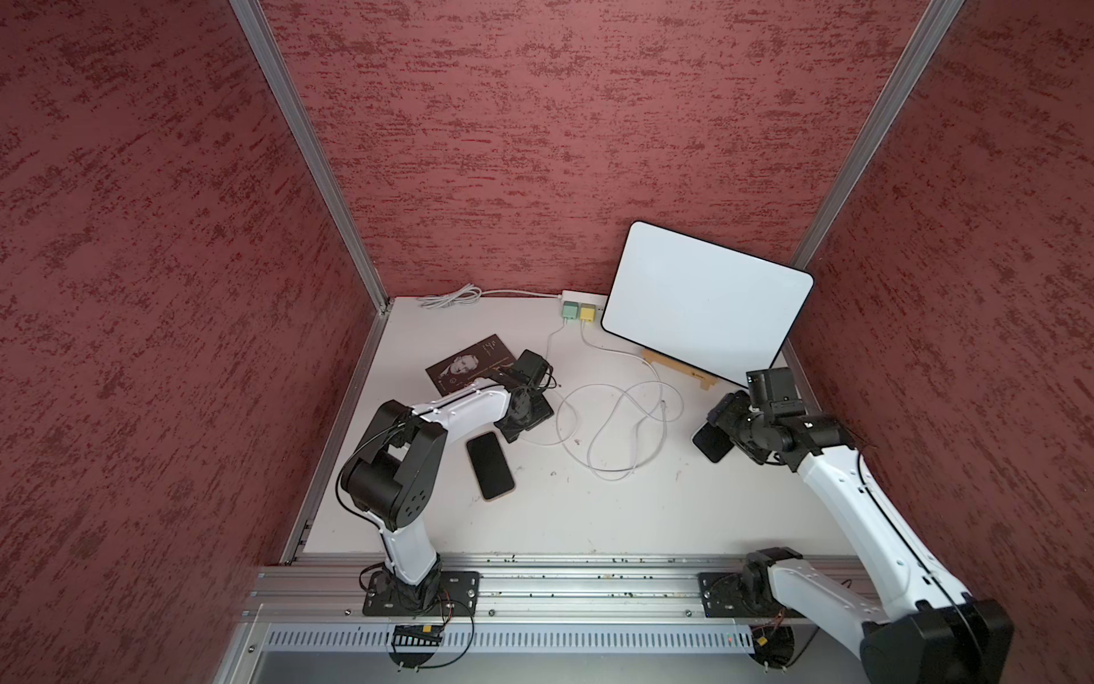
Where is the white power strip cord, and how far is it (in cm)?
(466, 294), 122.0 cm
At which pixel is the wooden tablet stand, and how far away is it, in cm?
(707, 380), 101.1 cm
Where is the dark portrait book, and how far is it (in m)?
(490, 355), 1.089 m
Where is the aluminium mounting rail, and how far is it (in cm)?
(358, 589), 74.2 cm
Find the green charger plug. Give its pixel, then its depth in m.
(570, 309), 1.182 m
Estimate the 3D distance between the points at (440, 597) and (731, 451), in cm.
60.2
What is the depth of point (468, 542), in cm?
81.5
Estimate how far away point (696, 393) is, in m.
1.03
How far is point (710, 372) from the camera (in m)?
1.01
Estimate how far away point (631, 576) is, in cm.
78.5
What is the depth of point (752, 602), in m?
0.68
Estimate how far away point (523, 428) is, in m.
0.84
